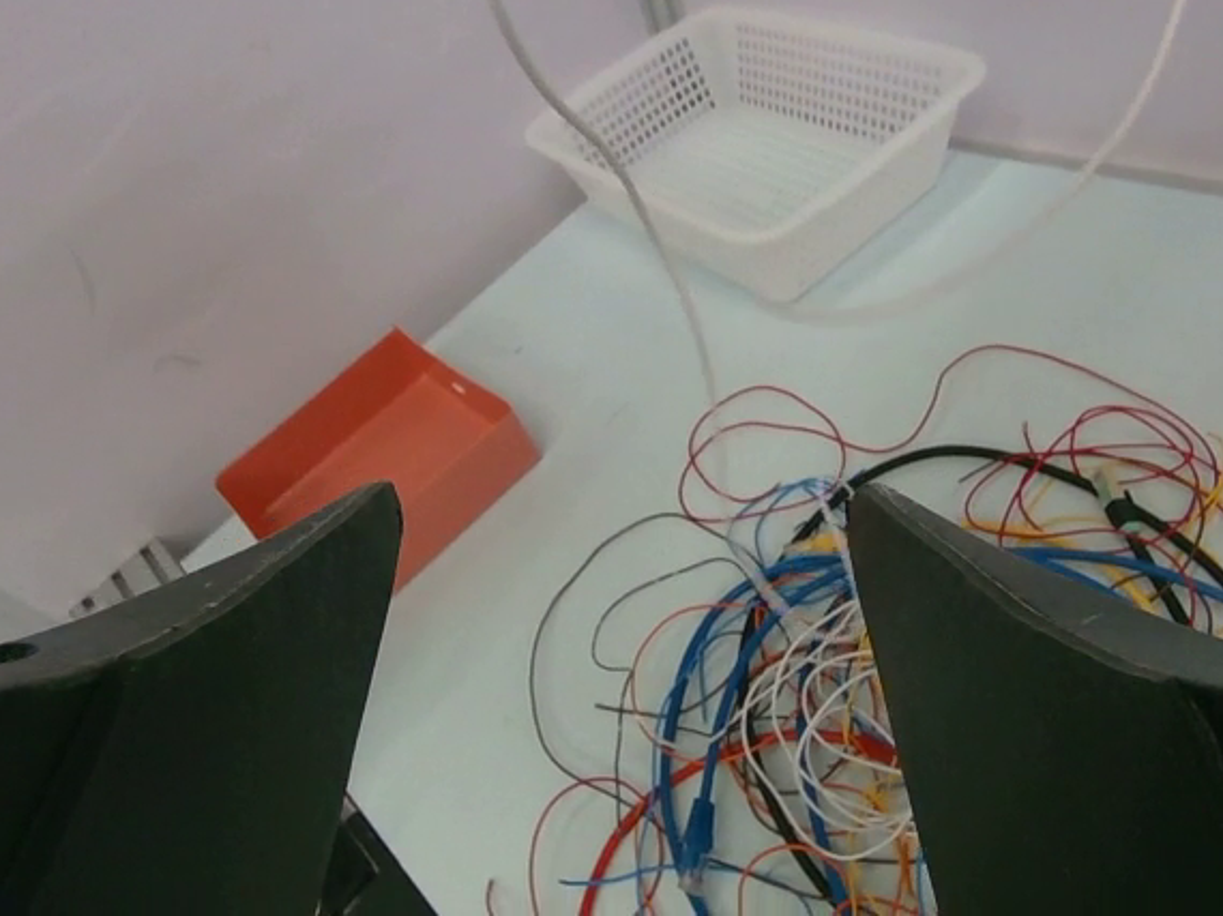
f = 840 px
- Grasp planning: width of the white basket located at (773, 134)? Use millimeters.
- About 262 millimeters.
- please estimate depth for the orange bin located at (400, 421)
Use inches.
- About 29 inches.
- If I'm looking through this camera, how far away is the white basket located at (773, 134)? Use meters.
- About 0.84 meters.
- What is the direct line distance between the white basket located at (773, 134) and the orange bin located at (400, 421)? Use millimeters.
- About 462 millimeters.
